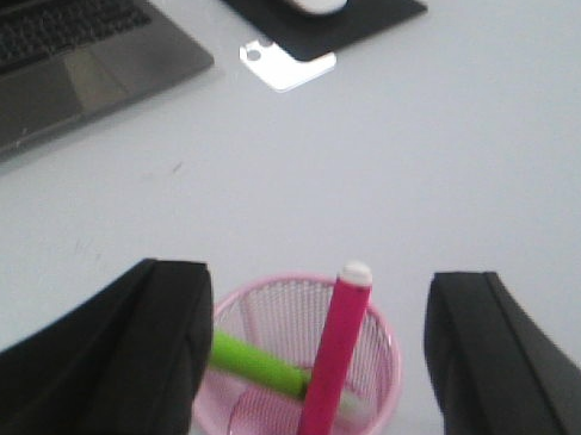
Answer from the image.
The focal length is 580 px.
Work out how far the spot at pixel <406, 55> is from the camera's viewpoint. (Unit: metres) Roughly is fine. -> ~0.53 metres.
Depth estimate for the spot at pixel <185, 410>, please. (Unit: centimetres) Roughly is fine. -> ~10 centimetres.
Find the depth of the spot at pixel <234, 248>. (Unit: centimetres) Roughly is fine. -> ~40 centimetres.
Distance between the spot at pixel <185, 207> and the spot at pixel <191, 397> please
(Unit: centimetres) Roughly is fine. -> ~33 centimetres.
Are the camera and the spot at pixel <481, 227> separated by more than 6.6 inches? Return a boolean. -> True
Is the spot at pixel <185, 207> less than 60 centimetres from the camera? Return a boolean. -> True
